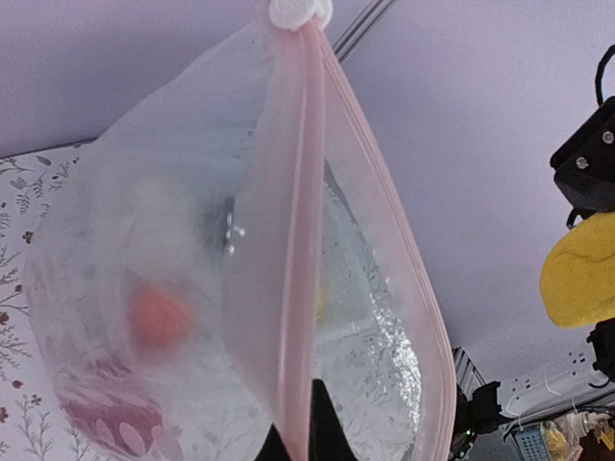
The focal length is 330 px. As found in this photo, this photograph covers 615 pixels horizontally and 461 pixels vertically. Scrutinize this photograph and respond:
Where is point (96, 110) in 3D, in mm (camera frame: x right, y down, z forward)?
(-318, -176, 411)

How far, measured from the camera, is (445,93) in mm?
590

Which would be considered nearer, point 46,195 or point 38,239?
point 38,239

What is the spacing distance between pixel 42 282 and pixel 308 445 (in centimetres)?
38.3

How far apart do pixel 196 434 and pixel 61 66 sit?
18.96 inches

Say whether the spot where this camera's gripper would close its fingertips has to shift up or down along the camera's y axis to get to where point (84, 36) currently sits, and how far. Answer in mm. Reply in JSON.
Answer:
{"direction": "up", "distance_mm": 287}

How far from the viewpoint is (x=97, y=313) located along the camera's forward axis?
30.9 centimetres

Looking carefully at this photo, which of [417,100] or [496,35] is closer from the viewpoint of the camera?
[496,35]

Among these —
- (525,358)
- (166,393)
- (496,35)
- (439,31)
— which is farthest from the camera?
(525,358)

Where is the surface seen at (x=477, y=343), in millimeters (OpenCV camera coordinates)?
(413, 280, 677)

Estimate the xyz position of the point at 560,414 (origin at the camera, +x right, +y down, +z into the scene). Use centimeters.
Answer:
(64.5, 47.4, 55.4)

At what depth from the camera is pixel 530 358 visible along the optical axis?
59.9cm

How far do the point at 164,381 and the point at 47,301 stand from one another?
16.5cm

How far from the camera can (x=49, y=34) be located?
25.6 cm

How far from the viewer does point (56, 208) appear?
1.111 ft

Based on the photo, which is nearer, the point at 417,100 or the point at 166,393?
the point at 166,393

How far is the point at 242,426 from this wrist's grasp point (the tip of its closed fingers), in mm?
329

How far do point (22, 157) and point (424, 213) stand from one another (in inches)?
29.71

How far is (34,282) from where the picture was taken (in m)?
0.287

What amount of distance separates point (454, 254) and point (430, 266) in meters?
0.067

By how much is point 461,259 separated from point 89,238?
685 millimetres

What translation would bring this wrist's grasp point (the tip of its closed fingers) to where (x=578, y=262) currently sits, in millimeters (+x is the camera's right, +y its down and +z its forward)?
(111, -37, 7)

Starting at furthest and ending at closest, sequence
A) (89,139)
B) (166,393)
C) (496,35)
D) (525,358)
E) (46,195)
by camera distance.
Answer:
(525,358) → (496,35) → (89,139) → (46,195) → (166,393)

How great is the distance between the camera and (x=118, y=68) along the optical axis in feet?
1.236

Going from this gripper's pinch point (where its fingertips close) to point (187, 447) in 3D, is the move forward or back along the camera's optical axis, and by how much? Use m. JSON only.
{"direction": "forward", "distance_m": 0.202}

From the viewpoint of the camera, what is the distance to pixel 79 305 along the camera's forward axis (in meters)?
0.305

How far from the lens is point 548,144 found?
0.491 m
